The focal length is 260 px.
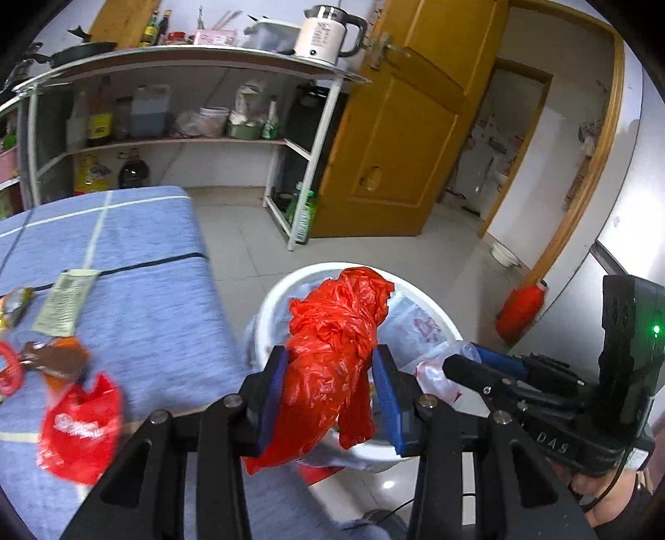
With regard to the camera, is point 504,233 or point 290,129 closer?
point 290,129

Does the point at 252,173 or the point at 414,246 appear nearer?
the point at 252,173

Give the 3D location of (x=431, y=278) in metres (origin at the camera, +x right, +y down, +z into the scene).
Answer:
(0.517, -0.036, 1.225)

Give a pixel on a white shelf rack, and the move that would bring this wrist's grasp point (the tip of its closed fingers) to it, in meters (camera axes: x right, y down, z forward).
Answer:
(291, 145), offset (-0.152, -0.601, 0.789)

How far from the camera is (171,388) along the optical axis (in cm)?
13.4

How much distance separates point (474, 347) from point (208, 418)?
0.610 ft

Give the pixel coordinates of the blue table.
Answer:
(146,290)

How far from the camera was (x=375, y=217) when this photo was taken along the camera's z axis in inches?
49.54

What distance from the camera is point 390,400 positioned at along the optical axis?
0.080m

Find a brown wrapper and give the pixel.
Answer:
(58, 357)

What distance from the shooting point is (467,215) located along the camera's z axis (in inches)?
107.76

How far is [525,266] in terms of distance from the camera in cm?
184.8

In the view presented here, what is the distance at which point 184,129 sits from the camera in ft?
2.358

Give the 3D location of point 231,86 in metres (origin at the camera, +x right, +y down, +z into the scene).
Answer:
(-0.424, -0.864, 0.797)

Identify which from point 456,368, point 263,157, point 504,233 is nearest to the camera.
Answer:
point 456,368

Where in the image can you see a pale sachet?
[67, 299]

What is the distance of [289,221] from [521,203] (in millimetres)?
2106

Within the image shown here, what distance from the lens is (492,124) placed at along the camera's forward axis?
2264 millimetres

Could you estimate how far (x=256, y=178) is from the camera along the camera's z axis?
3.895ft

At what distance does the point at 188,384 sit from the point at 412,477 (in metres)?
0.607

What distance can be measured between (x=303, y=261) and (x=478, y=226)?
2.446 m

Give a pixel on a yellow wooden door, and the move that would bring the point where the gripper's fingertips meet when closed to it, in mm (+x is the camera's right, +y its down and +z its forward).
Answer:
[395,145], offset (299, -663, 871)

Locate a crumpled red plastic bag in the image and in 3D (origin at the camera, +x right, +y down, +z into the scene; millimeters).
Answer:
[337,332], at (4, 22, 118)
